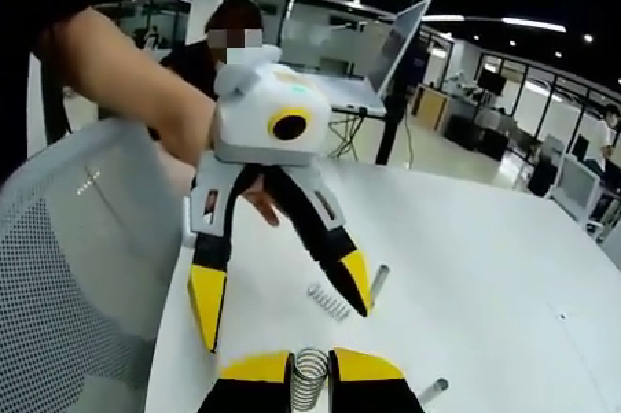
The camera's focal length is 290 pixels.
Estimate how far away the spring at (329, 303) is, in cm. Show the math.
Physical span ≈ 5.2 cm
Edge pixels: (309, 286), (345, 316)
Span in pixels = √((345 − 309)² + (316 − 286)²) = 47 px
Distance from the camera = focal length × physical span ÷ span in pixels = 290 × 5.2 ÷ 47 = 32.1 cm
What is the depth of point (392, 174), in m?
0.648
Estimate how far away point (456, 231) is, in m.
0.491
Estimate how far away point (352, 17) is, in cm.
444.2
